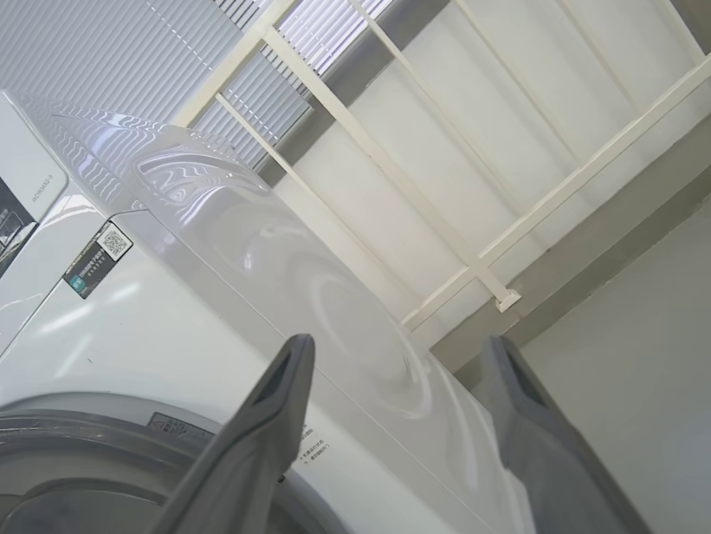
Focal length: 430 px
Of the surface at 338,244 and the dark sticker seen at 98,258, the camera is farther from the surface at 338,244.
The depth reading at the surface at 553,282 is 1030 mm.
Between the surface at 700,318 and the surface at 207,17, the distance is 1179 mm.
